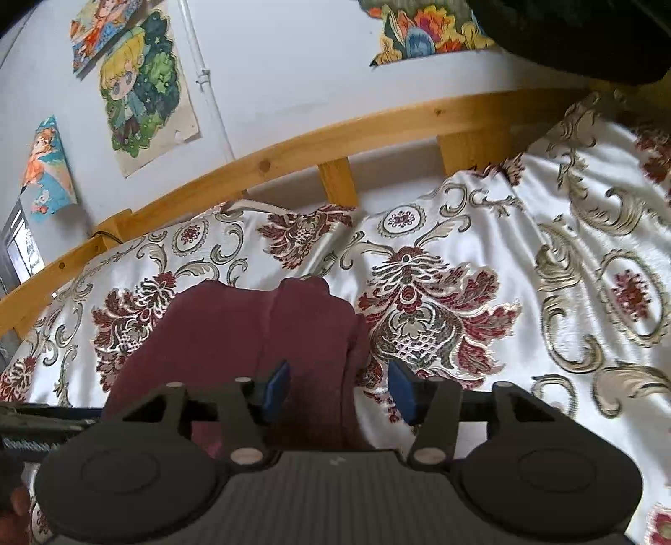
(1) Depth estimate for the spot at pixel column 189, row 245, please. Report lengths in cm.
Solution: 44.8
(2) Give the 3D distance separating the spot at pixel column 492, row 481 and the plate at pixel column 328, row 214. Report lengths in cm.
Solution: not in view
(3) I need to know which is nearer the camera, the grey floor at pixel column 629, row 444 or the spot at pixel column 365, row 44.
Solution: not in the image
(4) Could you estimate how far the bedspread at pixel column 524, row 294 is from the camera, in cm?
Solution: 21.8
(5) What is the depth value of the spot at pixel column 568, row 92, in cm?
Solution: 30.6
